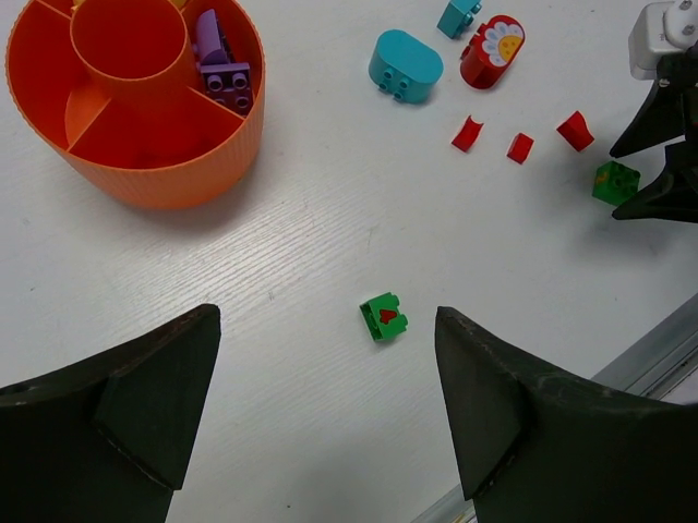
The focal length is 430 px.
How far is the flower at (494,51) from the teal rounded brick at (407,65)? 88 millimeters
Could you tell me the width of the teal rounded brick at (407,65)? 60 millimeters
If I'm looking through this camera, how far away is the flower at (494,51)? 387 millimeters
